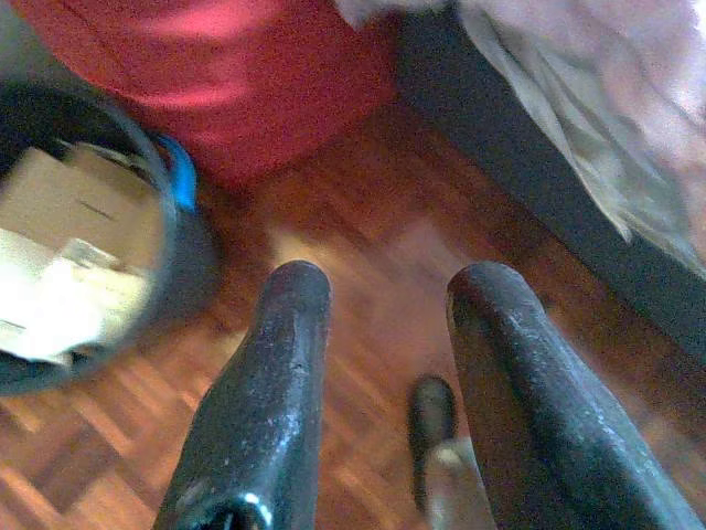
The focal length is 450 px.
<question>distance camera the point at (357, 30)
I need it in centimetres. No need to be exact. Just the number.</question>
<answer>46</answer>
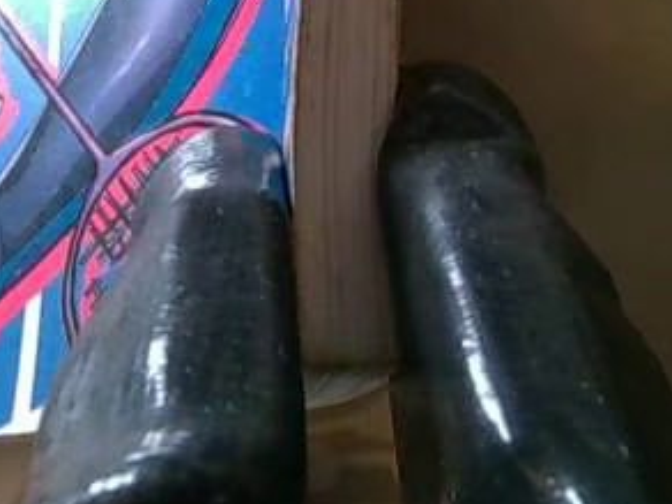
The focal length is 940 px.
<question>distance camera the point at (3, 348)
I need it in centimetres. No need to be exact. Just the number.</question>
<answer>12</answer>
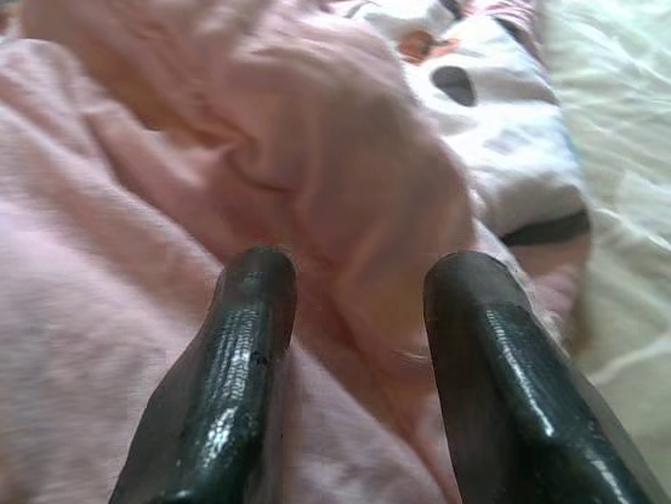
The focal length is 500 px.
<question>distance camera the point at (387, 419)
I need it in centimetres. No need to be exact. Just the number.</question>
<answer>11</answer>
